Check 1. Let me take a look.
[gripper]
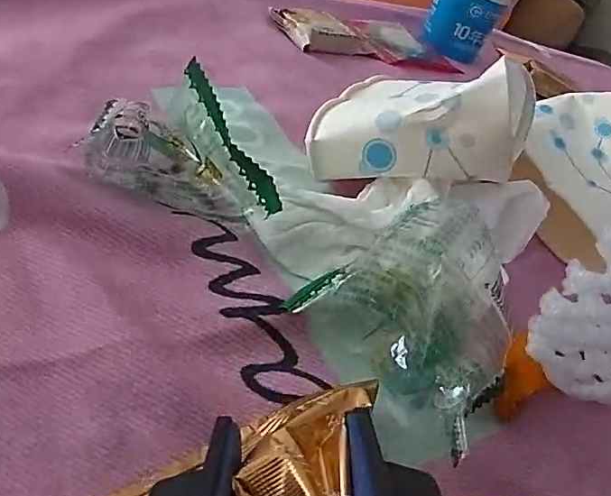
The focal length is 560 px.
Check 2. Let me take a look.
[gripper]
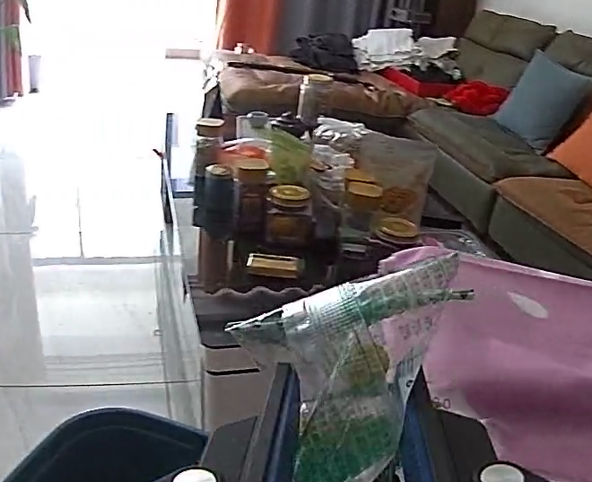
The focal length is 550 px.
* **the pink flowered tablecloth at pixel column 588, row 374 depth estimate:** 31.6 cm
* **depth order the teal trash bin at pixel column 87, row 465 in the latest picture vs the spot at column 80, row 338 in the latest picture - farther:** the spot at column 80, row 338 in the latest picture
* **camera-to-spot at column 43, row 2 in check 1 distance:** 26.5 cm
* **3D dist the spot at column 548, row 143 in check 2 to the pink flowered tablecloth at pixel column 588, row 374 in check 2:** 200.8 cm
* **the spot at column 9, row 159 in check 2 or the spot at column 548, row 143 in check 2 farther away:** the spot at column 9, row 159 in check 2
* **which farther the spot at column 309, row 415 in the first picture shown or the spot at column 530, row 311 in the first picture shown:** the spot at column 530, row 311 in the first picture shown
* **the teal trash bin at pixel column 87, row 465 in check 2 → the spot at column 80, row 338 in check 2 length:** 117.2 cm
